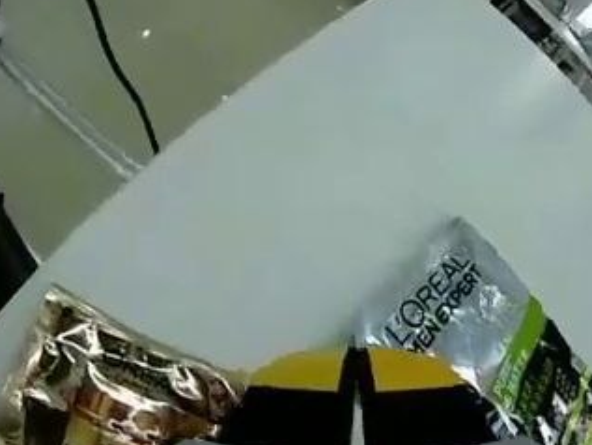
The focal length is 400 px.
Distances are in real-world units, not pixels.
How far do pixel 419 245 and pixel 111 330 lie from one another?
139 millimetres

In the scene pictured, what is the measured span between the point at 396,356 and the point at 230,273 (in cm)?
6.2

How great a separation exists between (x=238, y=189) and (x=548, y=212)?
256 mm

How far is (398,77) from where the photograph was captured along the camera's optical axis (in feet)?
0.866

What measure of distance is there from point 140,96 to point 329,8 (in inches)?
52.36

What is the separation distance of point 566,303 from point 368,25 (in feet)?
0.869

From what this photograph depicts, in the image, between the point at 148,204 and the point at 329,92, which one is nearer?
the point at 148,204

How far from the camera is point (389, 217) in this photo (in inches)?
7.21

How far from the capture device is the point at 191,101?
115.4cm

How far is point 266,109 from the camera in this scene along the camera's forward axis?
18.1 centimetres

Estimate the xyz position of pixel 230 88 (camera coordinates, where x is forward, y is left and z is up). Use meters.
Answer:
(1.261, 0.227, 0.438)

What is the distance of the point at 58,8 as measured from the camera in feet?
3.482

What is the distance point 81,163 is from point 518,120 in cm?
95.7

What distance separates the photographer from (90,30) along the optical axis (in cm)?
109.2

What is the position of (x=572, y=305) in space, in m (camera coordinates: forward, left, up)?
(0.223, -0.188, -0.066)

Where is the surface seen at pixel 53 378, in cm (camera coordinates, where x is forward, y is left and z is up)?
(8.5, 6.5, -4.3)

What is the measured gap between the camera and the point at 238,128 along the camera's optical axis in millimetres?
168

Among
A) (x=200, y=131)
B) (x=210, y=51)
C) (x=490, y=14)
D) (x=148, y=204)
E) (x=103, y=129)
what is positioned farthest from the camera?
(x=210, y=51)

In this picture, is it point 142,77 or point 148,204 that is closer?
point 148,204

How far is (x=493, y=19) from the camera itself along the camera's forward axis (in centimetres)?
59.8

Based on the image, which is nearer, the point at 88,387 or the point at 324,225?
the point at 88,387

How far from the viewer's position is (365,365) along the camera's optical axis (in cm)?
9.8

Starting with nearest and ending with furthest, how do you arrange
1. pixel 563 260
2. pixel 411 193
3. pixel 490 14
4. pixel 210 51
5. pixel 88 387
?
pixel 88 387
pixel 411 193
pixel 563 260
pixel 490 14
pixel 210 51
